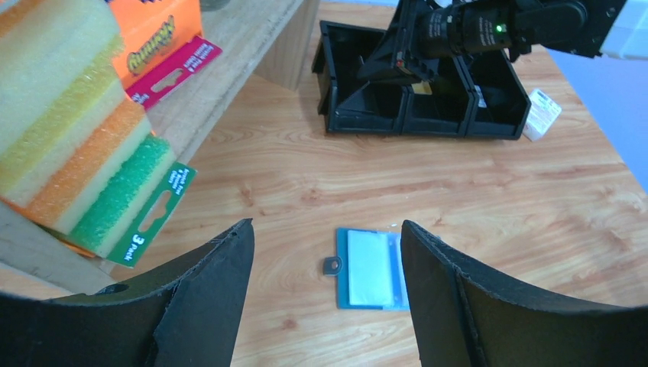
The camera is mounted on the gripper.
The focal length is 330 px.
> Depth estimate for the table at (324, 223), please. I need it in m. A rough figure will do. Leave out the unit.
0.45
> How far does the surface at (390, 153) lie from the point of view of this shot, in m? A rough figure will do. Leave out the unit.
0.54
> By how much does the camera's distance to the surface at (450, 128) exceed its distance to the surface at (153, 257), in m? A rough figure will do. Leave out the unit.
0.17
